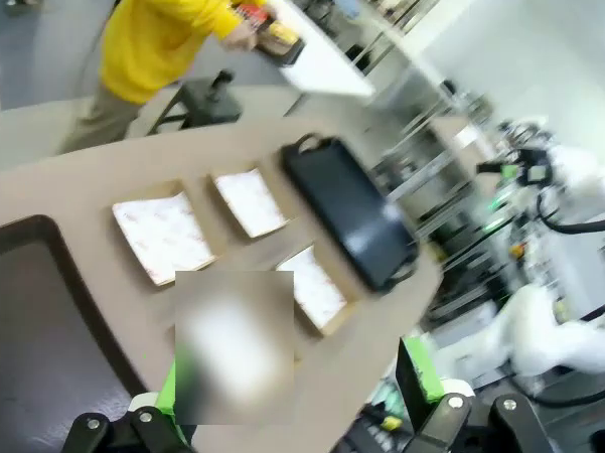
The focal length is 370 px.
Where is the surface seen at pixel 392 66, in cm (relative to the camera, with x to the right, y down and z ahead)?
(97.0, -174.1, 362.7)

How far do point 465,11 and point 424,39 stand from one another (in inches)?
22.03

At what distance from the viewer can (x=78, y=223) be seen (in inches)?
16.94

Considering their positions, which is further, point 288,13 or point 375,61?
point 375,61

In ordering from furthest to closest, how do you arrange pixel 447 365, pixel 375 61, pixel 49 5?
pixel 375 61
pixel 49 5
pixel 447 365

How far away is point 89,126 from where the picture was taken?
1062mm

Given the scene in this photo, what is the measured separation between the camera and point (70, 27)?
175.7 cm

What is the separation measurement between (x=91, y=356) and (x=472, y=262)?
2.352 meters

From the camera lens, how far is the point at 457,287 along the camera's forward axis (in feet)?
7.707

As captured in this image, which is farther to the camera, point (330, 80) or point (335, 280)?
point (330, 80)

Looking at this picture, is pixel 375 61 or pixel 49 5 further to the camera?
pixel 375 61

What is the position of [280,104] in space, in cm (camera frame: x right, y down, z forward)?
(-17.4, -95.5, 273.3)

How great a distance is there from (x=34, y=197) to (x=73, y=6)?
2.422 meters

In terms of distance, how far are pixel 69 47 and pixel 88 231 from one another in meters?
2.004

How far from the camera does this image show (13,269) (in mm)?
339

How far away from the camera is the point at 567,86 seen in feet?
10.252

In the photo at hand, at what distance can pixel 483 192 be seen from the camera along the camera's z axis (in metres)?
2.219

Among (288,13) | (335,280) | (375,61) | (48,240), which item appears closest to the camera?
(48,240)

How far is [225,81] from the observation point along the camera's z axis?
1.529 meters

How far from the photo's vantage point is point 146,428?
0.087 meters

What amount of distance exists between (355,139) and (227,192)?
2769 mm

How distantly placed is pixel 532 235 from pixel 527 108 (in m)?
1.990

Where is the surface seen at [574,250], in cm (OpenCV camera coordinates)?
(184.5, 15.1, 198.3)
